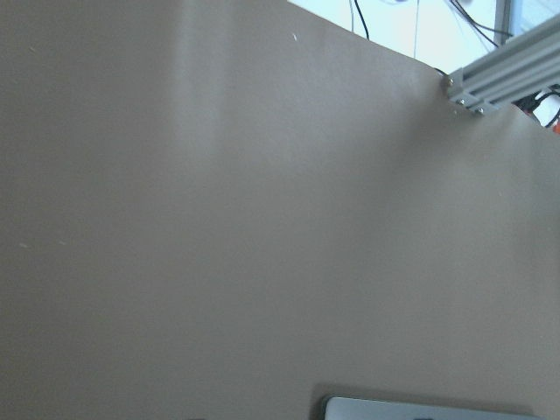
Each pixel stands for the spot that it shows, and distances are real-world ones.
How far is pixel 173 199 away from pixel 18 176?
104 millimetres

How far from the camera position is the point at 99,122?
30.2 cm

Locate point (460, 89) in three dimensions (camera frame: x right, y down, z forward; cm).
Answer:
(20.4, -13.9, 46.1)

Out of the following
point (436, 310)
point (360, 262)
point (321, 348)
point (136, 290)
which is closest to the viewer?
point (136, 290)

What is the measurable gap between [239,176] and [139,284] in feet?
0.384

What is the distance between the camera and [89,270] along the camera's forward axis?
0.941 feet

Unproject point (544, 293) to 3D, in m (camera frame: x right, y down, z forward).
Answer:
(0.324, 0.099, 0.497)

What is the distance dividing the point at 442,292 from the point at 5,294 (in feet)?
1.262

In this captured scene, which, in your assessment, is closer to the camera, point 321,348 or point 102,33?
point 102,33

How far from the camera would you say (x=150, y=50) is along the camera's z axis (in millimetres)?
324

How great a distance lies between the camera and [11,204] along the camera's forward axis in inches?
10.70

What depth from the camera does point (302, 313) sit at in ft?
1.158

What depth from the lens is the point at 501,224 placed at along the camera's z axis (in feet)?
1.568

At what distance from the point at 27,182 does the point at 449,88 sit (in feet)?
1.415

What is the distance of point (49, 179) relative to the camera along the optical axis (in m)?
0.283

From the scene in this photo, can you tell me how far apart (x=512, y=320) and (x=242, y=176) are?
356mm

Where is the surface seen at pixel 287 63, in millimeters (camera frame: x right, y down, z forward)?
(7, -138, 378)

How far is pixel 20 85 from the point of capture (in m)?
0.282

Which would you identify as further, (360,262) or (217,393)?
(360,262)

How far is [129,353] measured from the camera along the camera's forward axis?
292 mm

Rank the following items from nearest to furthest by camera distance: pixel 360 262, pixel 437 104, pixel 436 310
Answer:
1. pixel 360 262
2. pixel 436 310
3. pixel 437 104

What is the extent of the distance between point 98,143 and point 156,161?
0.043 meters

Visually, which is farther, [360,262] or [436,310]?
[436,310]
